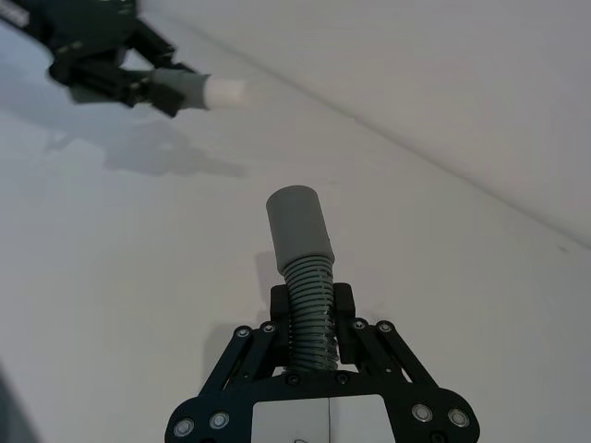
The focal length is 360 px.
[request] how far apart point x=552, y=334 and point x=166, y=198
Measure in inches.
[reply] 14.5
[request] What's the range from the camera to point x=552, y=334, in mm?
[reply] 311
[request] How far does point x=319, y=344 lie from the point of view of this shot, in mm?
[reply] 153
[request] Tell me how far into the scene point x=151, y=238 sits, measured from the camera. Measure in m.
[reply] 0.313
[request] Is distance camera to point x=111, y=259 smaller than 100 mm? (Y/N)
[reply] N
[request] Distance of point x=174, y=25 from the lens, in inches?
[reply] 24.1
